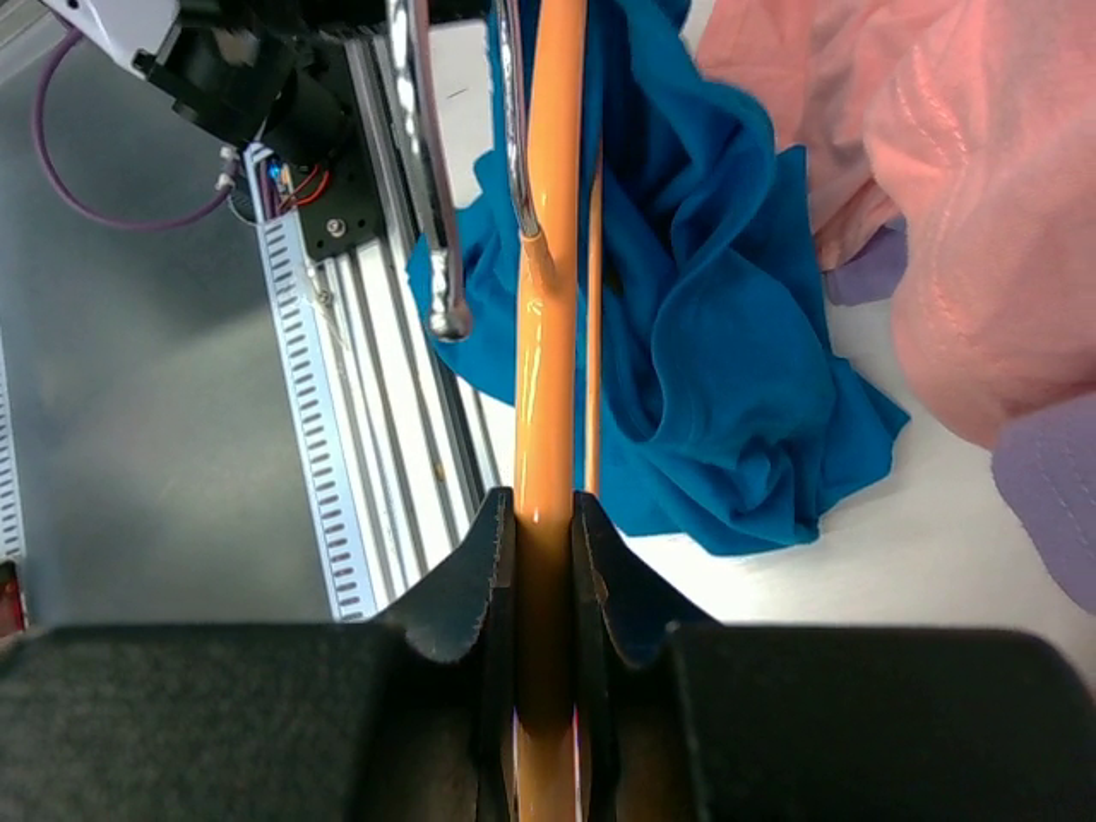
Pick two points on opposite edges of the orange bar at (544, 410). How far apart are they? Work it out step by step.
Actual span ≈ 1.0 cm
Edges: (518, 410), (573, 411)
Span in the image = √((573 − 518)² + (411 − 410)²) = 55 px
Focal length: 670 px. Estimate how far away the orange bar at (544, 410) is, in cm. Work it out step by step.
Depth = focal length × actual span / span in the image = 670 × 1.0 / 55 = 12.2 cm
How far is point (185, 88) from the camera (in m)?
0.399
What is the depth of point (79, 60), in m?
0.661
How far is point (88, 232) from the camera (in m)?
0.635
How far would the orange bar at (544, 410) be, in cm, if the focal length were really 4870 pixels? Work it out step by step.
Depth = focal length × actual span / span in the image = 4870 × 1.0 / 55 = 88.5 cm
